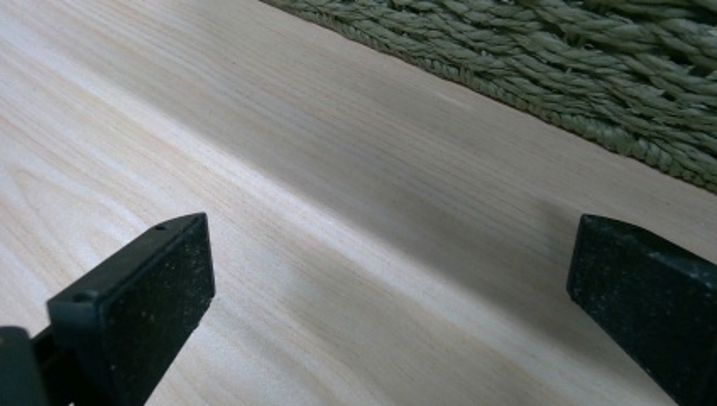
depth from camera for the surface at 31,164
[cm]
About 14.8 centimetres.
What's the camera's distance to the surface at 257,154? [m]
About 0.134 metres.
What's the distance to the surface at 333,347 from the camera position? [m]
About 0.113 metres.
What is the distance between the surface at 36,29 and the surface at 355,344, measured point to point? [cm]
About 20.0 centimetres.
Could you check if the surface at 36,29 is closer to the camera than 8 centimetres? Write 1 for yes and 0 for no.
0
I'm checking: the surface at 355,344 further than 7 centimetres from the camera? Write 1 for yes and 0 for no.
1
